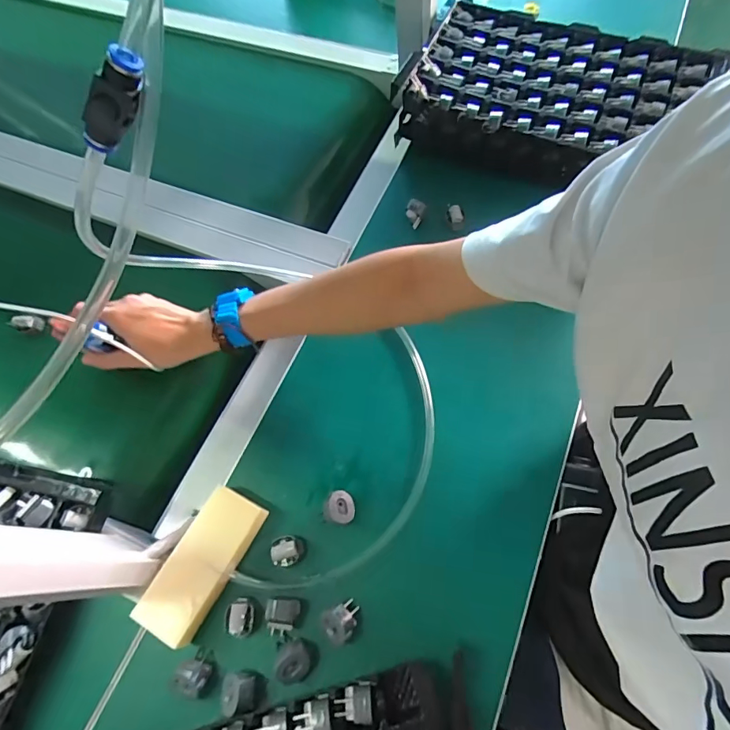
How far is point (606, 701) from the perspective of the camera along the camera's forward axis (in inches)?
16.39

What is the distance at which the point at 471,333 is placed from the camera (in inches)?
17.41

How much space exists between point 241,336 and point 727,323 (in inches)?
15.51

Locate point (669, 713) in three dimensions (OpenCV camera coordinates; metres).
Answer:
(0.181, 0.206, 0.272)

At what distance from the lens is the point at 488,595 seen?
1.326 ft

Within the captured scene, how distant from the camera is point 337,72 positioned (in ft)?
2.26

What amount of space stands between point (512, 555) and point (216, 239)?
48.6 centimetres

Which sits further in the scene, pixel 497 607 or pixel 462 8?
pixel 462 8

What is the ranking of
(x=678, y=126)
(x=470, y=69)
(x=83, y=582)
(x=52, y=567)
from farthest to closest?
1. (x=470, y=69)
2. (x=83, y=582)
3. (x=52, y=567)
4. (x=678, y=126)

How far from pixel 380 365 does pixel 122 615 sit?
0.34m

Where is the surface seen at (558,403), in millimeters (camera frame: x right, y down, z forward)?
(184, 36, 425)

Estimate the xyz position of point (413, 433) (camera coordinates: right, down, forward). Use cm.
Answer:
(5.0, 6.8, 45.8)

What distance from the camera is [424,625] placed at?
39.7 centimetres

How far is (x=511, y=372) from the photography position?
436 millimetres

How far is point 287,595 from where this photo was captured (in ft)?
1.36

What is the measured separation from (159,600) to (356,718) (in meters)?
0.18

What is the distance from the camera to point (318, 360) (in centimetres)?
48.2

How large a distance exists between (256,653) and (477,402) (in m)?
0.29

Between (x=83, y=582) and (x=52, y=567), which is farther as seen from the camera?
(x=83, y=582)

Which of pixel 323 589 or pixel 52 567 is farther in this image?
pixel 323 589

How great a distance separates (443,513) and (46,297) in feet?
2.12

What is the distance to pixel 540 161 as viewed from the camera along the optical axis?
51.0cm

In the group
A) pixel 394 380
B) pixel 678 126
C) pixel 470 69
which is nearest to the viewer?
pixel 678 126
